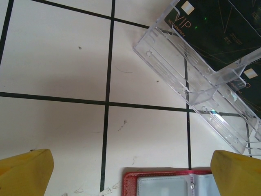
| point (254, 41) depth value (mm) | 150 |
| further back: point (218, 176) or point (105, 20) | point (105, 20) |
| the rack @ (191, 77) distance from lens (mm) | 207 |
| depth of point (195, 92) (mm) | 205 |
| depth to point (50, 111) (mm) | 148 |
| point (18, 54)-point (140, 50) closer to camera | point (18, 54) |
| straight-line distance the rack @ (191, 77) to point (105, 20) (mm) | 127 |
